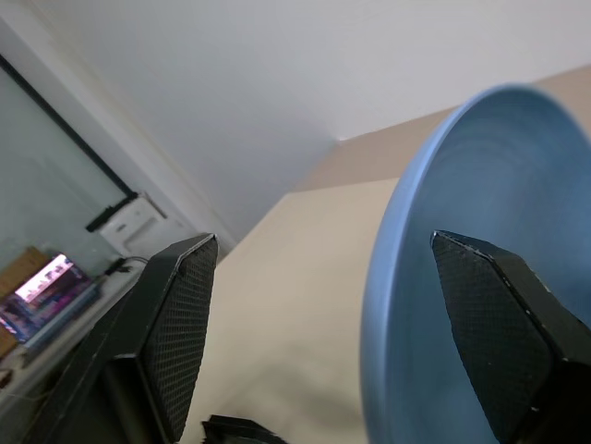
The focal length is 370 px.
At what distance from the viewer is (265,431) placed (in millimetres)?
317

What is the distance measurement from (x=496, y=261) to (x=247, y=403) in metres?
0.362

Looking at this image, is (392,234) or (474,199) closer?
(392,234)

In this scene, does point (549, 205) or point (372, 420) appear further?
point (549, 205)

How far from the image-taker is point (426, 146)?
10.2cm

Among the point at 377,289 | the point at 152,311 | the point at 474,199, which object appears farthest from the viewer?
the point at 474,199

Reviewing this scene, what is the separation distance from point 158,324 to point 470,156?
0.384ft

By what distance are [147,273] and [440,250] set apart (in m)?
0.071

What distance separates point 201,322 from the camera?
0.087m

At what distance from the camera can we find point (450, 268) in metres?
0.091

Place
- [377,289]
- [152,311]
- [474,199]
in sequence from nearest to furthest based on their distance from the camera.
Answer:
[152,311]
[377,289]
[474,199]

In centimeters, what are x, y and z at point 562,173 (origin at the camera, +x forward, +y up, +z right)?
(15.1, 2.1, 11.5)

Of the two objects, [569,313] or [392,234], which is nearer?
[569,313]

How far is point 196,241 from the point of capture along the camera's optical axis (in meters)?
0.092

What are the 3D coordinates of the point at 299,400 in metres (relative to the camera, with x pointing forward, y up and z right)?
(0.339, -0.166, 0.009)

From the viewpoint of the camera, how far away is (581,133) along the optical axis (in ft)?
0.499

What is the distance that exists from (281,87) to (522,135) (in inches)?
30.50

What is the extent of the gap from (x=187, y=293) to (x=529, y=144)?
14.2 cm

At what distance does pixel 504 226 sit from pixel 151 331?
13.7cm

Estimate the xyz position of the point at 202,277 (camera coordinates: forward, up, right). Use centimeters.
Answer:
(8.9, -1.3, -2.1)

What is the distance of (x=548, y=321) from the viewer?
0.062m

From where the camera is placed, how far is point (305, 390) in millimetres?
344

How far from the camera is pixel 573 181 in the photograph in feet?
0.495
